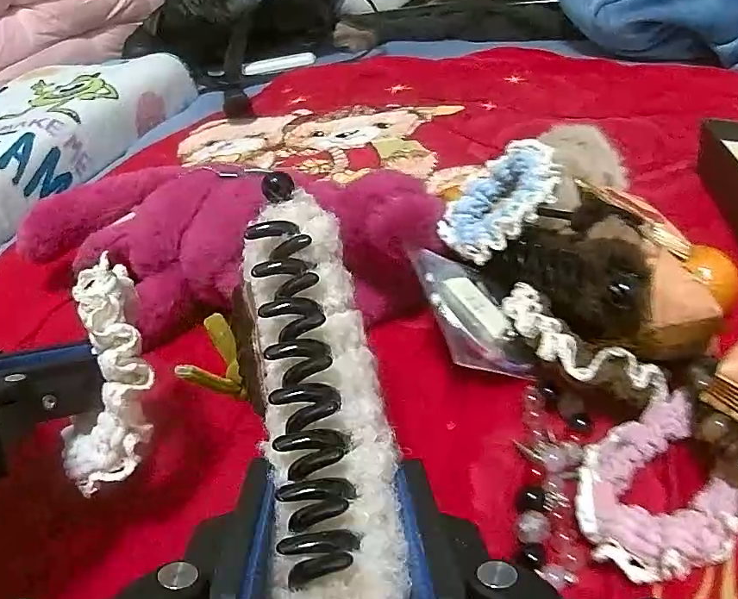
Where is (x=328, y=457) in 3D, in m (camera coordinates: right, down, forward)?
(-0.008, 0.031, 0.101)

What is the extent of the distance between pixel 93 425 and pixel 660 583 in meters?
0.180

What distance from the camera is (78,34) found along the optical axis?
855 millimetres

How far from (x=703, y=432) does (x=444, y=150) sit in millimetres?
313

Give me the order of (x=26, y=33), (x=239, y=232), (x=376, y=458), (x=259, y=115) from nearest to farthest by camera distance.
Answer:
(x=376, y=458) < (x=239, y=232) < (x=259, y=115) < (x=26, y=33)

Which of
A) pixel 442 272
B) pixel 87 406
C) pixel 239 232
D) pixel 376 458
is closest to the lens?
pixel 376 458

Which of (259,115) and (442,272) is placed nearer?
(442,272)

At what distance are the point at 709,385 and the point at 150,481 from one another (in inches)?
7.76

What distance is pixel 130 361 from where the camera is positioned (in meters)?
0.141

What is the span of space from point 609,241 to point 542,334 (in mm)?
40

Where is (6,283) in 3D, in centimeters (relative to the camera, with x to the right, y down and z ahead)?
(-27.1, -1.7, 33.2)

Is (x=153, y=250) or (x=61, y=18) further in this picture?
(x=61, y=18)

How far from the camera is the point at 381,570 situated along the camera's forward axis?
87 millimetres

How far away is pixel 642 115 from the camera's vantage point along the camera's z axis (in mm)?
426

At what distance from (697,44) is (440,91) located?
0.433 m

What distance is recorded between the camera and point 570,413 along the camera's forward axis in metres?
0.174

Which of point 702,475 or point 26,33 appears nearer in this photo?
point 702,475

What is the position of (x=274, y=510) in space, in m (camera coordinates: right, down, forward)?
(-0.018, 0.041, 0.097)

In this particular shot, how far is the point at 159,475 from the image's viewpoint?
18.2 cm

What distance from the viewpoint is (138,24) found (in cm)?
94.4

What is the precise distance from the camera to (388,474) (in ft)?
0.339

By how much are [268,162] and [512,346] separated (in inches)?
12.34

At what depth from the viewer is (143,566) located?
14.9cm
